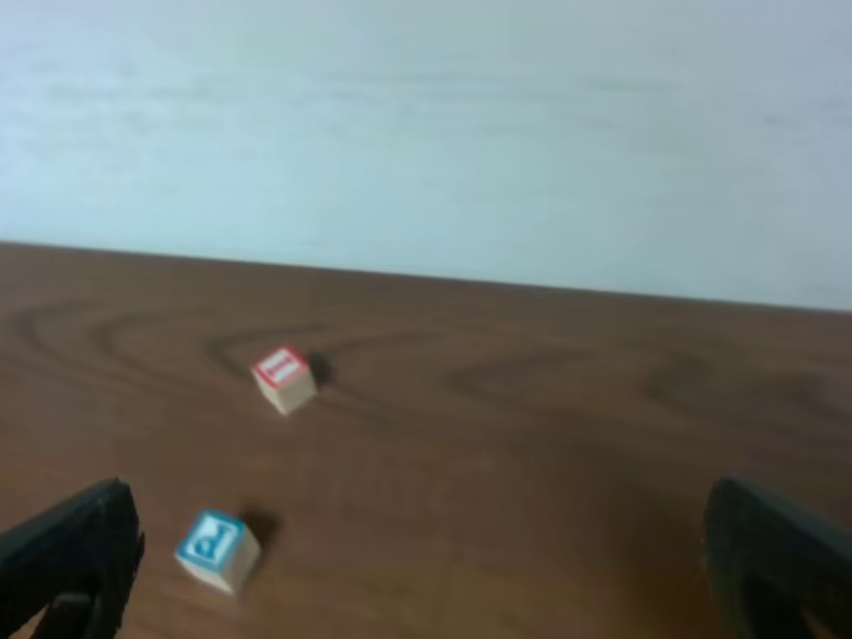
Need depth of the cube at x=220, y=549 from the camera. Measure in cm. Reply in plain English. Looking through the camera, the cube at x=220, y=549 is about 31.7 centimeters away.
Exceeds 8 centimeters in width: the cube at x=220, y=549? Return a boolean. false
